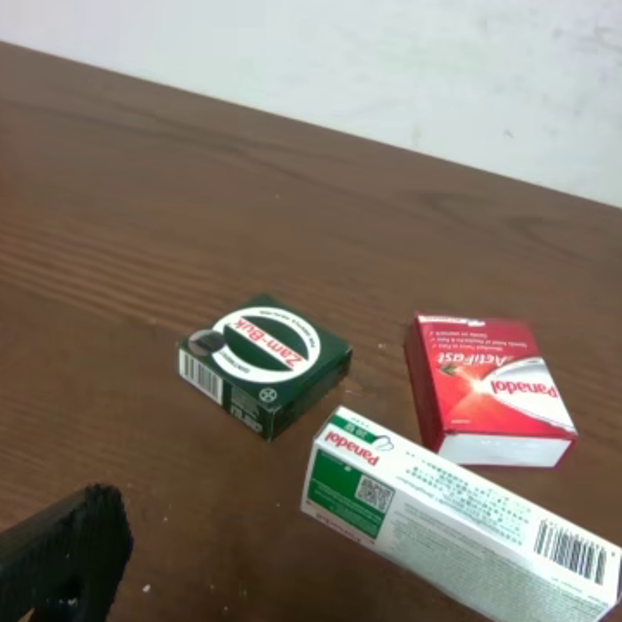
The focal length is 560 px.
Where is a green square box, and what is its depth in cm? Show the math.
Position in the image: (263, 361)
Opposite edges: (216, 323), (317, 399)
Apparent span = sqrt((317 - 216)**2 + (399 - 323)**2) = 126 px
Physical span ~ 6.5 cm
Depth = focal length * physical span / apparent span = 560 * 6.5 / 126 = 28.9 cm
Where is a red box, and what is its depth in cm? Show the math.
Position in the image: (489, 406)
Opposite edges: (414, 388), (559, 393)
Apparent span = sqrt((559 - 414)**2 + (393 - 388)**2) = 145 px
Physical span ~ 7.7 cm
Depth = focal length * physical span / apparent span = 560 * 7.7 / 145 = 29.7 cm
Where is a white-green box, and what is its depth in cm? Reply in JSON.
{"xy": [501, 553], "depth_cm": 20.0}
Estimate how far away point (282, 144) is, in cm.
54.5
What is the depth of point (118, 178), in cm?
43.9
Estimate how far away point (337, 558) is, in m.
0.23
